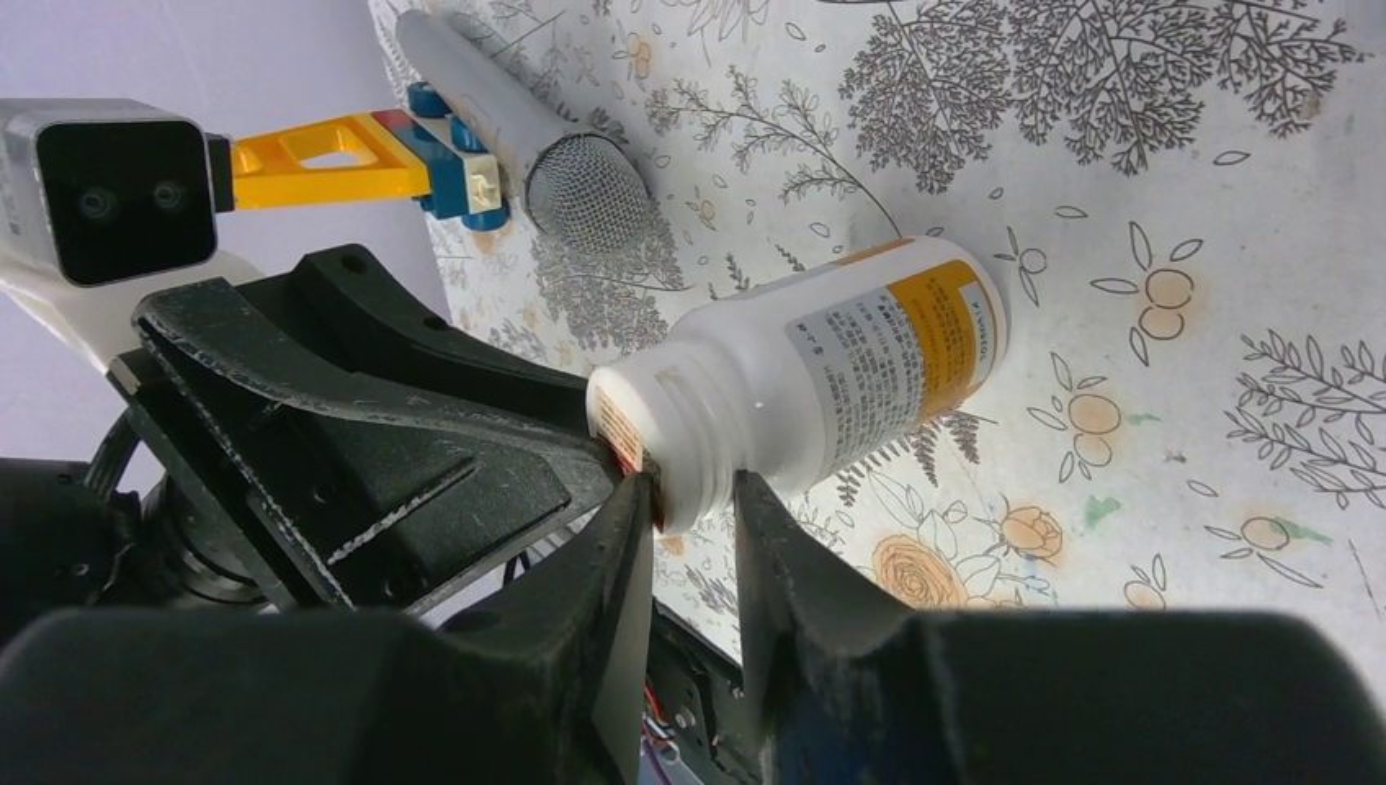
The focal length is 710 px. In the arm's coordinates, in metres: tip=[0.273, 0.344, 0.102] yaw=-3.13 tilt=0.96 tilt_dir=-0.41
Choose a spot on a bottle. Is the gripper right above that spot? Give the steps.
Bottle: pixel (834, 368)
Where the gripper would land: (973, 354)
Error right in the picture ≈ 0.006 m (measured parallel to the ground, though from here the point appears left of the landing spot)
Error up in the picture ≈ 0.020 m
Picture right, in the arm's axes = (cos(yaw), sin(yaw)) = (cos(-3.13), sin(-3.13)) = (-1.000, -0.012)
Picture up, in the arm's axes = (-sin(yaw), cos(yaw)) = (0.012, -1.000)
Move = error right × picture right + error up × picture up = 0.006 × (-1.000, -0.012) + 0.020 × (0.012, -1.000) = (-0.006, -0.020) m
New position = tip + move = (0.273, 0.344) + (-0.006, -0.020) = (0.267, 0.324) m
Distance to move = √((-0.006)² + (-0.020)²) = 0.021 m
Lined up (within 0.02 m)? 0.021 ≥ 0.02, so no
